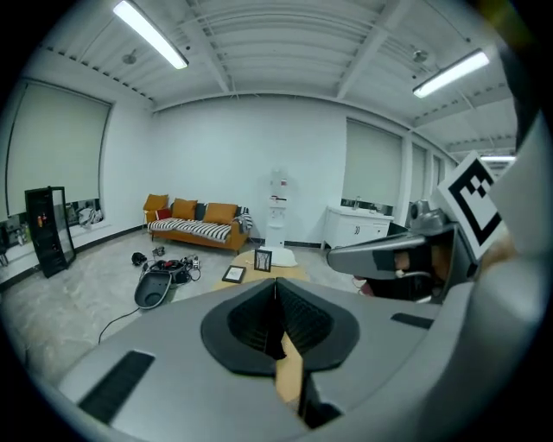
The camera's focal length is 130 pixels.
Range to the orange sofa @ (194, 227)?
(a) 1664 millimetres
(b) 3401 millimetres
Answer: (a) 1664 millimetres
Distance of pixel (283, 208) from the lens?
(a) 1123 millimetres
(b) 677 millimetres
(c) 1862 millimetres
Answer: (c) 1862 millimetres
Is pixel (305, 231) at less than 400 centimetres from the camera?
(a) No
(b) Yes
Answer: (b) Yes
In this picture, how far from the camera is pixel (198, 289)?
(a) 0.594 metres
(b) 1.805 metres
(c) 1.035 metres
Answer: (c) 1.035 metres
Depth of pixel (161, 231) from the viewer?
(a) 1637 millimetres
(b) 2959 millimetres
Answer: (a) 1637 millimetres
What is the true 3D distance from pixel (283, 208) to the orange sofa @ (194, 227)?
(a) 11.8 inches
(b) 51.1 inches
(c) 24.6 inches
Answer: (b) 51.1 inches
